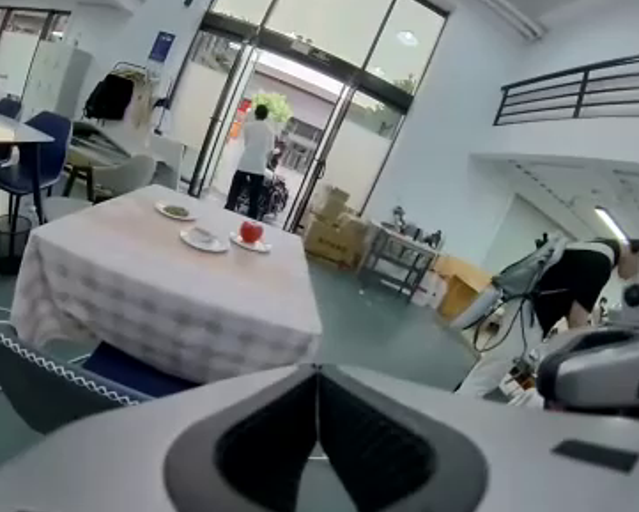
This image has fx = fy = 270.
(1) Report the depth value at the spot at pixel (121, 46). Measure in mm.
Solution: ~2673 millimeters
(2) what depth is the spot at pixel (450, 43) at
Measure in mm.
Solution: ~3183 millimeters
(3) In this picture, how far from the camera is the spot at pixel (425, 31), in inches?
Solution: ~127.5 inches
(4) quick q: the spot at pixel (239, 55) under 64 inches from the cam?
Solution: No
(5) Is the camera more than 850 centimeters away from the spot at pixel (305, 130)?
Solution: No
